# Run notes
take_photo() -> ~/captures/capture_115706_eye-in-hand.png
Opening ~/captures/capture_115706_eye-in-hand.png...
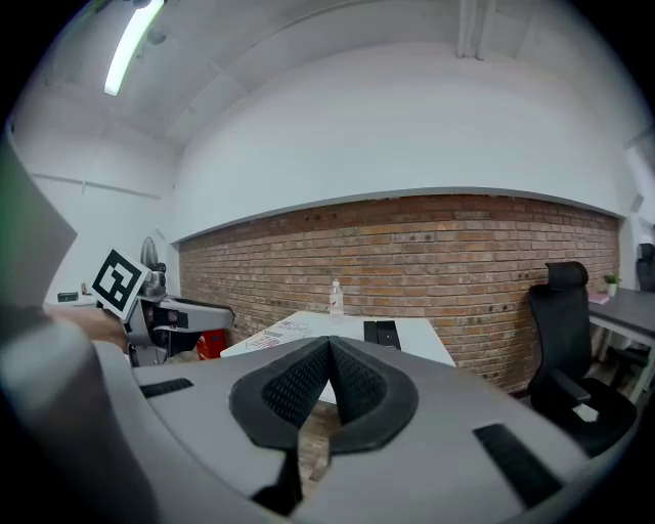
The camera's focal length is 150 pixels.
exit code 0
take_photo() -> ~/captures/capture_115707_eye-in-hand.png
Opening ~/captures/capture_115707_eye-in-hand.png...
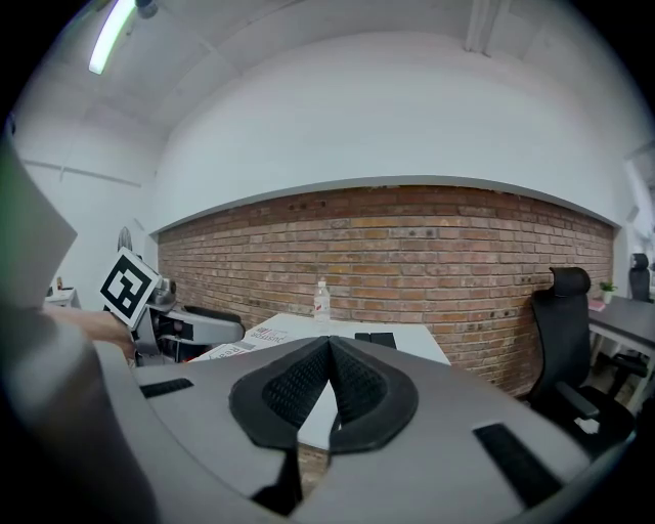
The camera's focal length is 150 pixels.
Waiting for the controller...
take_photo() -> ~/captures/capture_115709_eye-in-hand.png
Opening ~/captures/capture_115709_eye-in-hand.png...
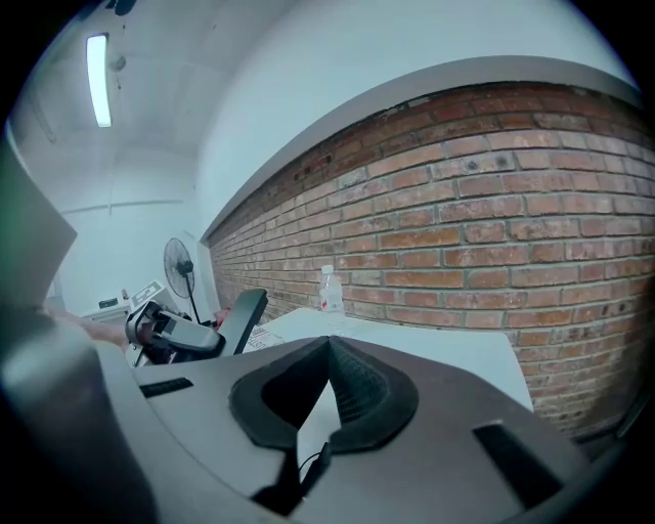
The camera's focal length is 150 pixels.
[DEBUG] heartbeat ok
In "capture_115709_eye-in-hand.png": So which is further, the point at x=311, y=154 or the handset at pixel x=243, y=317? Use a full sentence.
Ranking the point at x=311, y=154 and the handset at pixel x=243, y=317 by depth, the farther comes out as the point at x=311, y=154.
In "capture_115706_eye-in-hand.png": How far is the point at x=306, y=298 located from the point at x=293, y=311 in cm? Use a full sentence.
The Euclidean distance from the point at x=306, y=298 to the point at x=293, y=311 measures 15.8 cm.
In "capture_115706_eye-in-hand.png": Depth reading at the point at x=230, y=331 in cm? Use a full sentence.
From where the picture was taken, the point at x=230, y=331 is about 136.6 cm away.
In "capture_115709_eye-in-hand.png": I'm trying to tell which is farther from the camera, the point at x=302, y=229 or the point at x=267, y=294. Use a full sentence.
Of the point at x=302, y=229 and the point at x=267, y=294, the one farther from the camera is the point at x=267, y=294.
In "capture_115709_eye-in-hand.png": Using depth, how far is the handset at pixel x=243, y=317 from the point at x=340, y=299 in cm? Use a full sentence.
From the handset at pixel x=243, y=317 to the point at x=340, y=299 it is 28.5 cm.
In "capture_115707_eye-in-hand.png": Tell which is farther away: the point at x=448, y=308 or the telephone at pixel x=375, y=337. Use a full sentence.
Comparing the telephone at pixel x=375, y=337 and the point at x=448, y=308, the more distant object is the point at x=448, y=308.
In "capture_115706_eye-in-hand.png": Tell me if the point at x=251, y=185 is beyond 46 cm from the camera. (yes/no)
yes
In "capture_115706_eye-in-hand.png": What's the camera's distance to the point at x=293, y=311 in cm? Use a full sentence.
The camera is separated from the point at x=293, y=311 by 107.3 cm.
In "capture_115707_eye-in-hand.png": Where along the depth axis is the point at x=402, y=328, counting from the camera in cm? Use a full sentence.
Looking through the camera, the point at x=402, y=328 is about 67.1 cm away.
